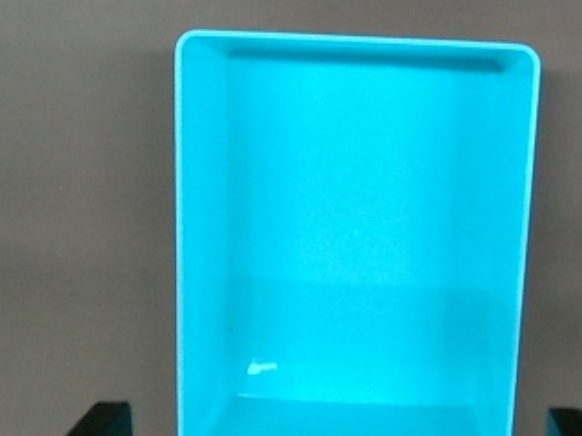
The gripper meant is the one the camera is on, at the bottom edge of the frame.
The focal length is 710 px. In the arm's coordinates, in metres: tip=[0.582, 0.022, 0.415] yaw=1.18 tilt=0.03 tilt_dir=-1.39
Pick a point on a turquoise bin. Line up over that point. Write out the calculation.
Turquoise bin: pixel (357, 168)
Spot straight below the gripper: (384, 173)
Gap right in the image: about -0.022 m
Gap up in the image: about 0.005 m
Image right, in the arm's axes = (cos(yaw), sin(yaw)) = (cos(1.18), sin(1.18)) = (0.381, 0.925)
Image up, in the arm's axes = (-sin(yaw), cos(yaw)) = (-0.925, 0.381)
Move = gap right * image right + gap up * image up = -0.022 * (0.381, 0.925) + 0.005 * (-0.925, 0.381) = (-0.013, -0.018) m
New position = tip + move = (0.582, 0.022) + (-0.013, -0.018) = (0.569, 0.004) m
Length of the move = sqrt((-0.013)^2 + (-0.018)^2) = 0.022 m
Lined up to begin with (within 0.02 m)? 0.022 >= 0.02, so no
